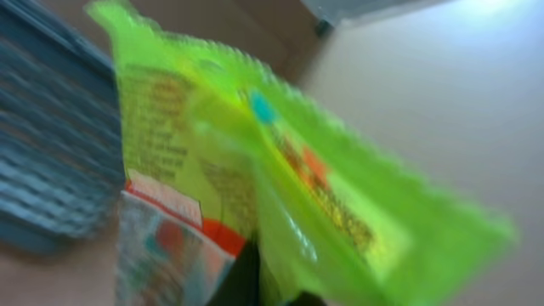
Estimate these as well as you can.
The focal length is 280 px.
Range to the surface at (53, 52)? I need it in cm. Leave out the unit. 32.0
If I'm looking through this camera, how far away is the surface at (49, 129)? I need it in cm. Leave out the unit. 33.5
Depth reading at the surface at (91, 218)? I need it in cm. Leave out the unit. 38.2
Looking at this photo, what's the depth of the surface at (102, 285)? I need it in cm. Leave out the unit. 40.2
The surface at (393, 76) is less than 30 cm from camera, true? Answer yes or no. No
